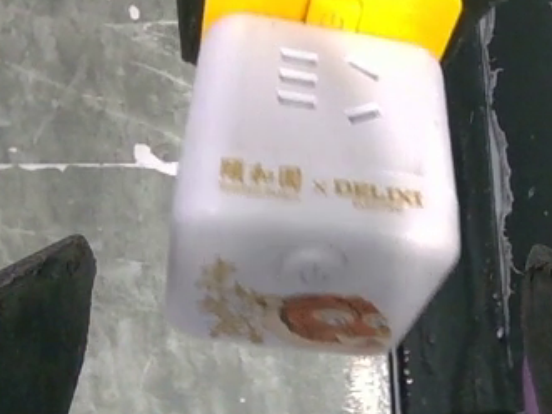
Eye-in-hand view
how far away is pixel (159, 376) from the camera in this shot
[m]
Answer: 0.376 metres
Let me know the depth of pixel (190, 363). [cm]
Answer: 37.9 centimetres
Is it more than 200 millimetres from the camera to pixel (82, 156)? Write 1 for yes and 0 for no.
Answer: 1
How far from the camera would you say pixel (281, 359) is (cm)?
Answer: 38.8 centimetres
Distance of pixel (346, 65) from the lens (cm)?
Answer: 15.6 centimetres
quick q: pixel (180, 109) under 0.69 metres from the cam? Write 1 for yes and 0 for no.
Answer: 1
